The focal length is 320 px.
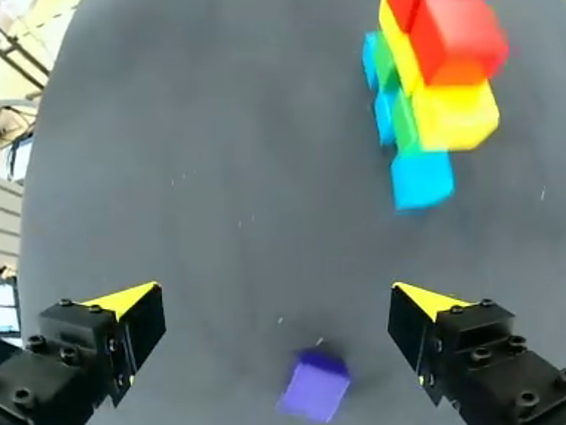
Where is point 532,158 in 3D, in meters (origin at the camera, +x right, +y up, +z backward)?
(0.196, 0.036, -0.186)

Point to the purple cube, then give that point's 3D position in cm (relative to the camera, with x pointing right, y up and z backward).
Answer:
(315, 382), at (1.7, -9.2, -15.1)

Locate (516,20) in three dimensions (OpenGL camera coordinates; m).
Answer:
(0.245, 0.191, -0.211)

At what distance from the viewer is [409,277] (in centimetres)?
18.5

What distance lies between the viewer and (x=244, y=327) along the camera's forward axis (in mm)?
192

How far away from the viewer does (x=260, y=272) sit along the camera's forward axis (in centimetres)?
19.8

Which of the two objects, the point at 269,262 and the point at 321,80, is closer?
the point at 269,262

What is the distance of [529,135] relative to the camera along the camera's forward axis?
19.0 cm

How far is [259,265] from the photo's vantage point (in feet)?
0.652

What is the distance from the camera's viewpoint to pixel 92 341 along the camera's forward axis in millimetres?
66

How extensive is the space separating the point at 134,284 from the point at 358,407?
0.575ft

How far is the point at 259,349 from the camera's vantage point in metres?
0.188

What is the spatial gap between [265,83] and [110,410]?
0.292 m

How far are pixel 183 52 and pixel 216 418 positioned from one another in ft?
0.966

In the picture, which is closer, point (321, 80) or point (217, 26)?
point (321, 80)

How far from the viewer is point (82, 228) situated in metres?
0.221

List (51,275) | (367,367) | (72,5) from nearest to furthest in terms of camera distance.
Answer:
(367,367) → (51,275) → (72,5)

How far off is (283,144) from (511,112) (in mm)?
190
